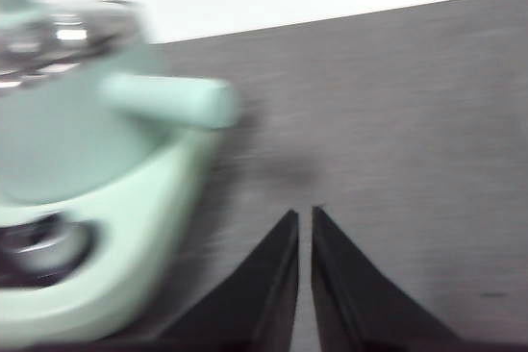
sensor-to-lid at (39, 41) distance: 0.29m
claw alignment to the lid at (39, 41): 0.18m left, then 0.02m up
